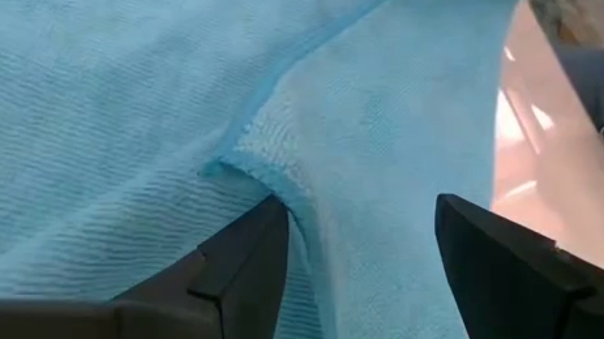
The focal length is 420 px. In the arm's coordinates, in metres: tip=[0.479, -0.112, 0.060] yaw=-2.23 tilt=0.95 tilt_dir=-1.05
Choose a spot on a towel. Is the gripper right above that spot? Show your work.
Towel: pixel (175, 63)
Spot straight below the gripper: (300, 256)
Offset right in the picture ~ -0.050 m
Offset up in the picture ~ 0.071 m
Picture right, in the arm's axes = (cos(yaw), sin(yaw)) = (cos(-2.23), sin(-2.23)) = (-0.612, -0.790)
Picture up, in the arm's axes = (-sin(yaw), cos(yaw)) = (0.790, -0.612)
Move = offset right * picture right + offset up * picture up = -0.050 * (-0.612, -0.790) + 0.071 * (0.790, -0.612) = (0.087, -0.004) m
Target = tip + move = (0.479, -0.112) + (0.087, -0.004) = (0.566, -0.116) m
Length of the move = sqrt(0.087**2 + (-0.004)**2) = 0.087 m
Lined up (within 0.02 m)? 0.087 >= 0.02, so no
